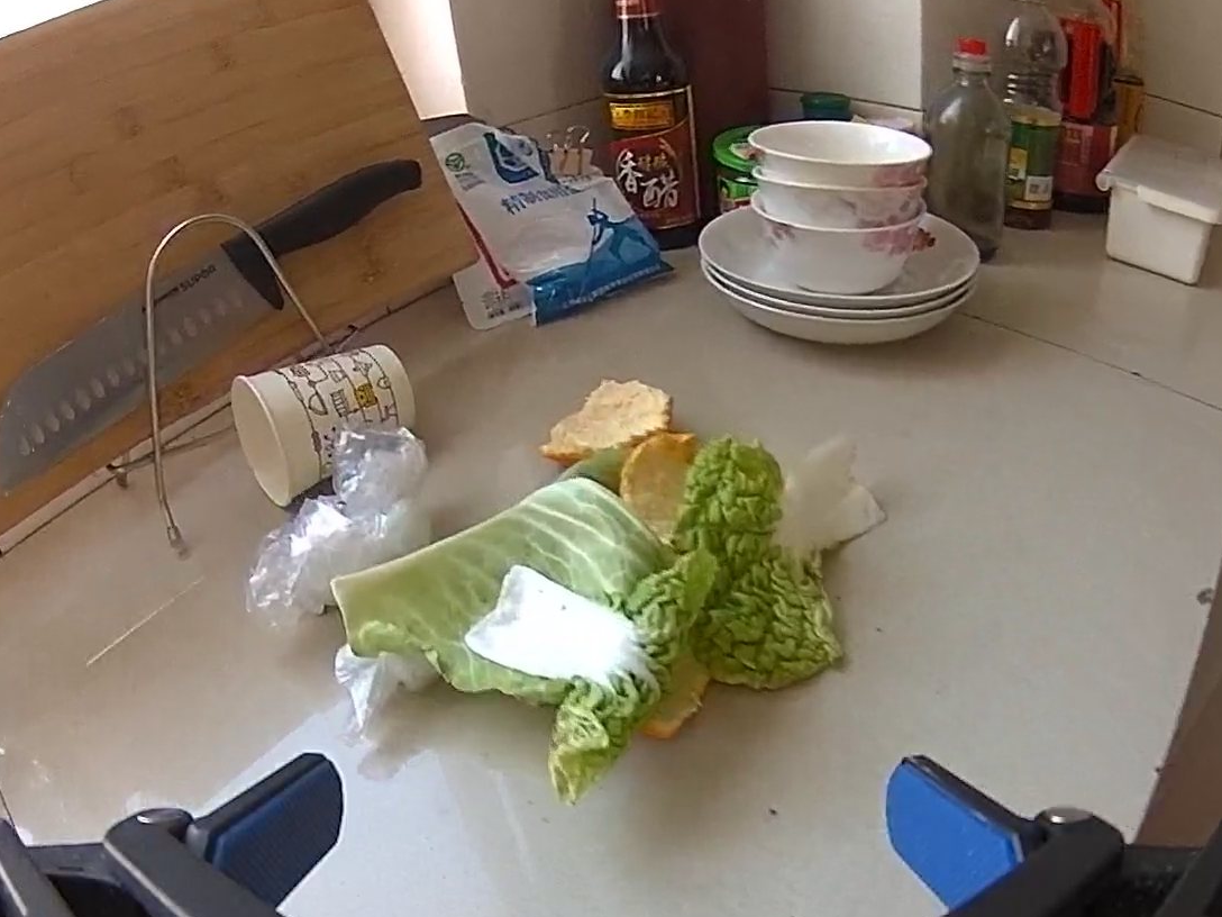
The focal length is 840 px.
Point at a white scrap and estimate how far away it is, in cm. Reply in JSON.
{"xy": [541, 627], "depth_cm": 28.9}
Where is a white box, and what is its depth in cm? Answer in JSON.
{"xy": [1172, 191], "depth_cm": 51.1}
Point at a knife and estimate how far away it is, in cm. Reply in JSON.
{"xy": [79, 389], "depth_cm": 35.0}
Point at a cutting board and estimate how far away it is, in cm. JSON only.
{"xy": [5, 197], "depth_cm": 31.0}
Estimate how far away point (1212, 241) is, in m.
0.625
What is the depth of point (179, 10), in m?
0.352
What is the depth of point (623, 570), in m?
0.278
